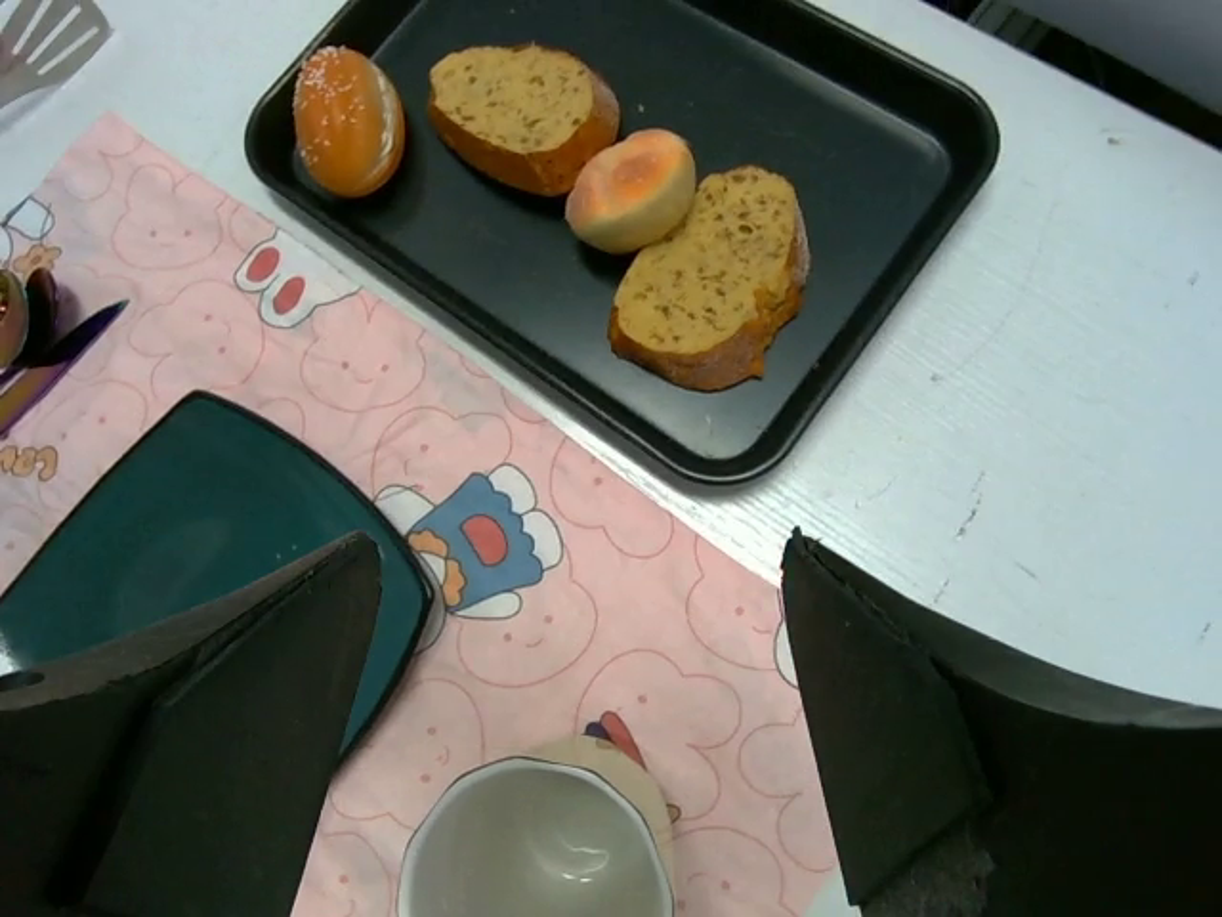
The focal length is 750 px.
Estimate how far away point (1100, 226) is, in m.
0.360
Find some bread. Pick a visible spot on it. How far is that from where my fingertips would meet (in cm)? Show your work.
Where the fingertips would meet: pixel (579, 553), depth ≈ 14.9 cm
Bread: pixel (524, 113), depth ≈ 37.4 cm
Ahead = object depth - fingertip depth = 37.4 - 14.9 = 22.5 cm
Right of the fingertips ≈ -3.8 cm
Down from the fingertips ≈ -19.5 cm
Distance = sqrt(ahead^2 + right^2 + down^2) = sqrt(22.5^2 + (-3.8)^2 + (-19.5)^2) = 30.0 cm
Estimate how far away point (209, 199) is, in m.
0.420
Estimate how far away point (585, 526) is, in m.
0.355
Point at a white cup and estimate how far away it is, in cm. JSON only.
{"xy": [527, 835], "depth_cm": 29.0}
